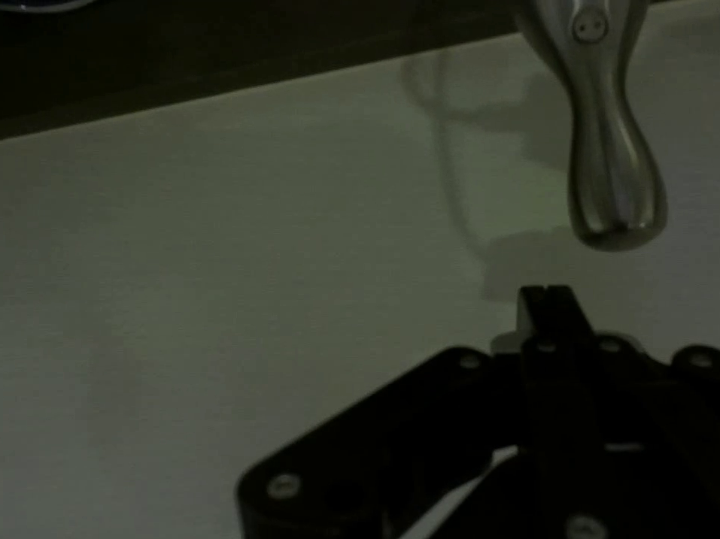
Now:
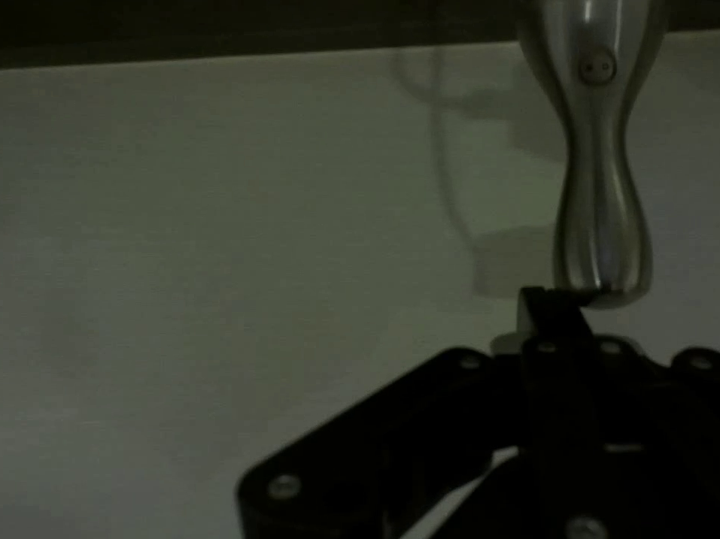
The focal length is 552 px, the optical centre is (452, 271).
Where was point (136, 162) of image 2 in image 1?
[170, 199]
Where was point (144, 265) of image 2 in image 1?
[186, 295]
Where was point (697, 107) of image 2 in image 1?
[699, 73]
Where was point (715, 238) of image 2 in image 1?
out of view
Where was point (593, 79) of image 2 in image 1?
[587, 38]
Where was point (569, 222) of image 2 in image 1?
[580, 170]
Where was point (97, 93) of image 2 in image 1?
[130, 140]
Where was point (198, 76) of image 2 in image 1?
[220, 112]
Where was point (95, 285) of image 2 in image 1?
[143, 319]
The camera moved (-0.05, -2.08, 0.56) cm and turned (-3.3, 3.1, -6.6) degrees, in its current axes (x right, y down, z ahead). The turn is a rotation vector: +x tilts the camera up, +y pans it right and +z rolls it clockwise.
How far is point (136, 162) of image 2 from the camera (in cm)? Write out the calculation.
Same point in image 1: (170, 199)
Lens distortion: small
Without the rotation = (170, 199) rotated by (3.3, -3.1, 6.6) degrees = (140, 129)
Disparity in y = 129 - 162 = -33 px
Pixels from centre = 129 - 271 = -142 px
Depth = (focal length * move down - pixels from centre * move ahead) / disparity = (552 * (-2.08) - (-142) * 0.56) / (-33) = (-1148.16 - (-79.52)) / (-33) = -1068.64 / (-33) = 32.4 cm
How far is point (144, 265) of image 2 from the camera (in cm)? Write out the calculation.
Same point in image 1: (186, 295)
Lens distortion: small
Without the rotation = (186, 295) rotated by (3.3, -3.1, 6.6) degrees = (149, 230)
Disparity in y = 230 - 265 = -35 px
Pixels from centre = 230 - 271 = -41 px
Depth = (focal length * move down - pixels from centre * move ahead) / disparity = (552 * (-2.08) - (-41) * 0.56) / (-35) = (-1148.16 - (-22.96)) / (-35) = -1125.2 / (-35) = 32.1 cm
